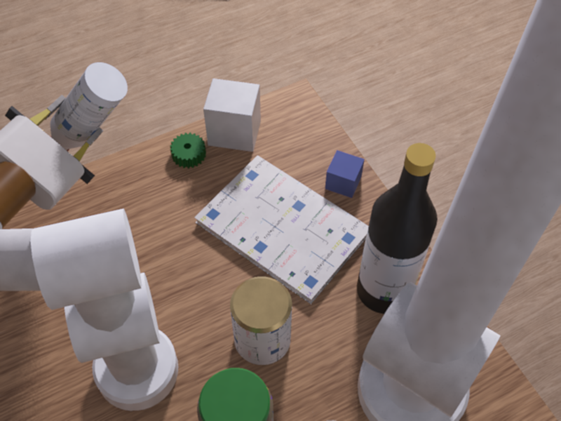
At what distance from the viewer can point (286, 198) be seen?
1043mm

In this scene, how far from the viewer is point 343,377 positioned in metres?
0.911

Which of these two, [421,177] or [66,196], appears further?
[66,196]

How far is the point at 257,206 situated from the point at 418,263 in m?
0.277

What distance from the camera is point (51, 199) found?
2.720 ft

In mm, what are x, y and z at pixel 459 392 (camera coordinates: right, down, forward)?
(182, 185, 725)

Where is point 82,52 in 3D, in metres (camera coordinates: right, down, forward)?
(-0.623, -0.495, 2.243)

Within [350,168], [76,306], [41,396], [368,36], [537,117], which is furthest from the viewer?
[368,36]

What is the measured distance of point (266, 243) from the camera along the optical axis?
1.002m

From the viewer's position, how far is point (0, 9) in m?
2.351

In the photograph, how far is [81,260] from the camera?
0.642m

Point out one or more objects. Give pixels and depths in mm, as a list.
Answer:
- box (233, 114): 1042 mm
- block (344, 173): 1033 mm

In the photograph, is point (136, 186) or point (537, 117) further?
point (136, 186)

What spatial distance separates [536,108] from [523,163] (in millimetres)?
47

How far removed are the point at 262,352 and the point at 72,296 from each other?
0.297m

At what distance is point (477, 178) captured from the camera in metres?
0.556

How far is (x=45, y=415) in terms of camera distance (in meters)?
0.883

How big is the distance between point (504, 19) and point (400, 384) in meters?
1.850
